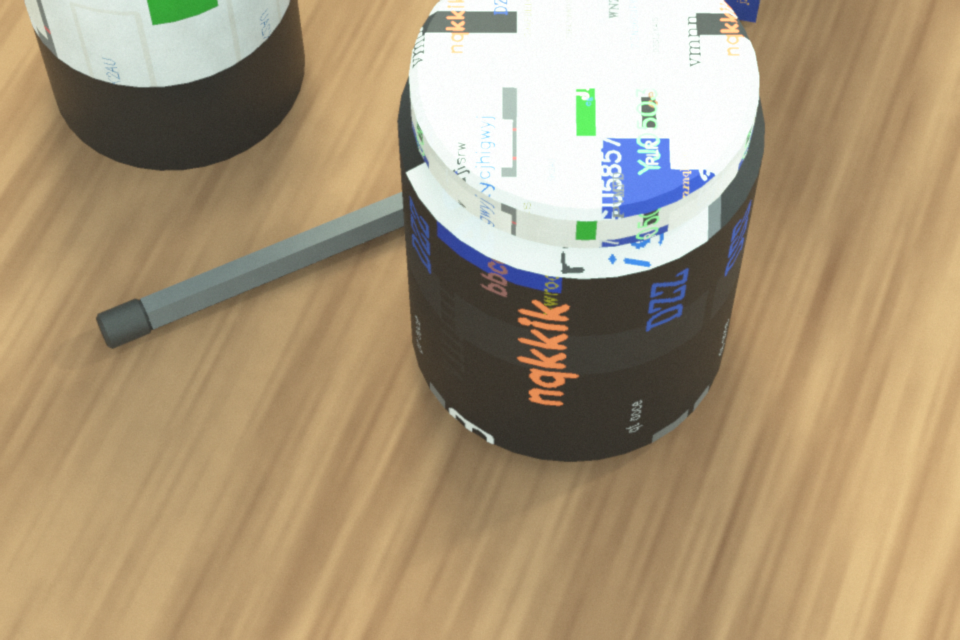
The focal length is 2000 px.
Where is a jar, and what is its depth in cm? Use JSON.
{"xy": [576, 213], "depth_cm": 43.3}
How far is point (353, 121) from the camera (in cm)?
59.0
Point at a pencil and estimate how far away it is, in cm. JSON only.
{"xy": [249, 272], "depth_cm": 55.2}
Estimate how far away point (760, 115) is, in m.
0.469
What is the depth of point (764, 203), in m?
0.575
